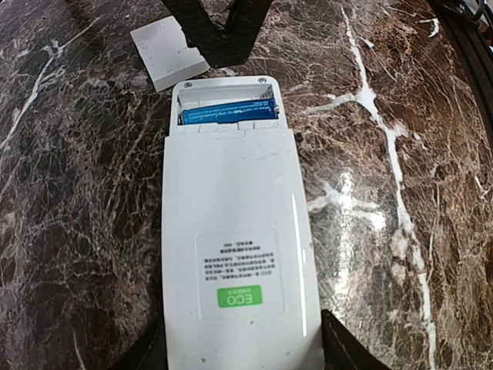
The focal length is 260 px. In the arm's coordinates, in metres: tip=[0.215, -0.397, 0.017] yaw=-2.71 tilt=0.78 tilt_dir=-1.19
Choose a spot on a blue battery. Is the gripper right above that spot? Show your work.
Blue battery: pixel (260, 108)
Spot straight below the gripper: (246, 326)
Error right in the picture ≈ 0.007 m
Error up in the picture ≈ 0.090 m
Picture right, in the arm's axes = (cos(yaw), sin(yaw)) = (cos(-2.71), sin(-2.71)) = (-0.908, -0.418)
Picture up, in the arm's axes = (-sin(yaw), cos(yaw)) = (0.418, -0.908)
Move = error right × picture right + error up × picture up = 0.007 × (-0.908, -0.418) + 0.090 × (0.418, -0.908) = (0.031, -0.085) m
New position = tip + move = (0.215, -0.397) + (0.031, -0.085) = (0.246, -0.482) m
Length of the move = √(0.031² + (-0.085)²) = 0.090 m
Lined up (within 0.02 m)? 0.090 ≥ 0.02, so no
